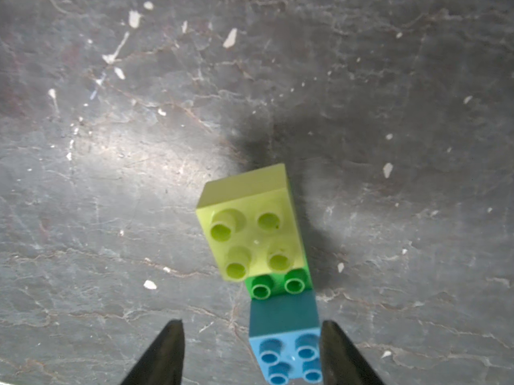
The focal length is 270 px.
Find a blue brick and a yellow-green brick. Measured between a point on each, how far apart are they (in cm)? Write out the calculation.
Blue brick: pixel (284, 326), depth ≈ 11.8 cm
Yellow-green brick: pixel (246, 216), depth ≈ 9.0 cm
Gap in the image plane ≈ 5.1 cm
Depth gap = 11.8 − 9.0 = 2.8 cm
Distance = √(gap in the image plane² + depth gap²) = √(5.1² + 2.8²) = 5.8 cm
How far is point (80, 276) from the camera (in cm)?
16.2
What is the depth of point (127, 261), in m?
0.154
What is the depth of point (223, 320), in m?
0.173
